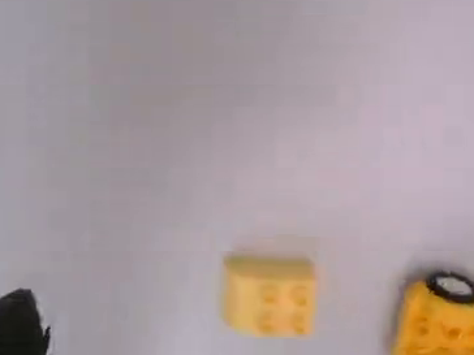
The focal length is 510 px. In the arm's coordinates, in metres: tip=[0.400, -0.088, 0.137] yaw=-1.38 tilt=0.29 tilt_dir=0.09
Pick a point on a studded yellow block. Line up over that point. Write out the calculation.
Studded yellow block: pixel (268, 297)
Going straight down, the gripper lands at: (278, 146)
Error right in the image: about -0.006 m
Error up in the image: about -0.073 m
Image right, in the arm's axes = (cos(yaw), sin(yaw)) = (cos(-1.38), sin(-1.38)) = (0.190, -0.982)
Image up, in the arm's axes = (-sin(yaw), cos(yaw)) = (0.982, 0.190)
Move = error right * image right + error up * image up = -0.006 * (0.190, -0.982) + (-0.073) * (0.982, 0.190) = (-0.073, -0.008) m
Target = tip + move = (0.400, -0.088) + (-0.073, -0.008) = (0.327, -0.096) m
Distance to move = sqrt((-0.073)^2 + (-0.008)^2) = 0.073 m
Lined up before moving (within 0.02 m)? 0.073 >= 0.02, so no
